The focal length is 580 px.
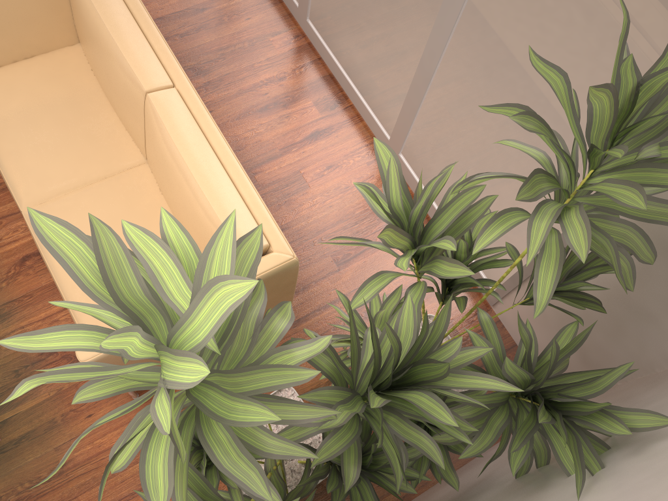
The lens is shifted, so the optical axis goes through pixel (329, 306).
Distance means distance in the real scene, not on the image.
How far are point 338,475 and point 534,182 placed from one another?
126cm

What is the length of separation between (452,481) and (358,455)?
48 cm

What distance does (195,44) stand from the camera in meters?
3.40

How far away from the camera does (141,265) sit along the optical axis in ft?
3.59

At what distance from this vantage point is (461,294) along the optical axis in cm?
311

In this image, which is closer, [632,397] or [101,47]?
[632,397]

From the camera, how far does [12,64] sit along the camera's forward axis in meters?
2.74

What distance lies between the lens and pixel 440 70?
255 centimetres

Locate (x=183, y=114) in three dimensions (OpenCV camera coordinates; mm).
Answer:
(-582, -764, 2293)

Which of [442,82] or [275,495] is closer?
[275,495]

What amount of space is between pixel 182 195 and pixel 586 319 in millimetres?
1771

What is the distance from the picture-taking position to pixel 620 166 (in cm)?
143

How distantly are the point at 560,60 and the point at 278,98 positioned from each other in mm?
1806

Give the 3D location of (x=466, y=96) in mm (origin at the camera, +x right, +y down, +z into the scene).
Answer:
(588, -901, 2469)

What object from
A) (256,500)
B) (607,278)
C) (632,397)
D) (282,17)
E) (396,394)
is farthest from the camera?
(282,17)

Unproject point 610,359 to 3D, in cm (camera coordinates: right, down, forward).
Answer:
(120, 23, 246)

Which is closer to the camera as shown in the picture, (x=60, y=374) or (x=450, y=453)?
(x=60, y=374)

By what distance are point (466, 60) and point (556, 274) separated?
4.25 feet

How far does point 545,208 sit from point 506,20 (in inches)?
40.0

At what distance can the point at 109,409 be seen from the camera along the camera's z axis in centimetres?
269

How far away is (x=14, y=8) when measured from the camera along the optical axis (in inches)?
100

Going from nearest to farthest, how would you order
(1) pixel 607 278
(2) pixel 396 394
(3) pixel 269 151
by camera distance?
(2) pixel 396 394
(1) pixel 607 278
(3) pixel 269 151

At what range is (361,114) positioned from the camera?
3360 millimetres
